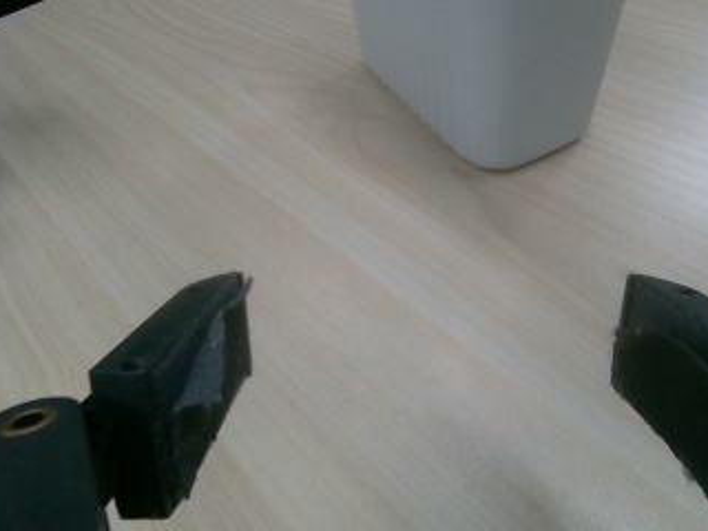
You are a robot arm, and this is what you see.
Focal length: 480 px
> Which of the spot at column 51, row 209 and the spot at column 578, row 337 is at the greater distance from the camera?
Probably the spot at column 51, row 209.
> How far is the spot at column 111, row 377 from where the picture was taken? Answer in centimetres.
Maybe 6.5 cm.
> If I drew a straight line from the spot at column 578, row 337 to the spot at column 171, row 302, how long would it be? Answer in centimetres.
Best guess: 13.7 cm.
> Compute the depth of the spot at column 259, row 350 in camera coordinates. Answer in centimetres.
Approximately 18.4 cm.
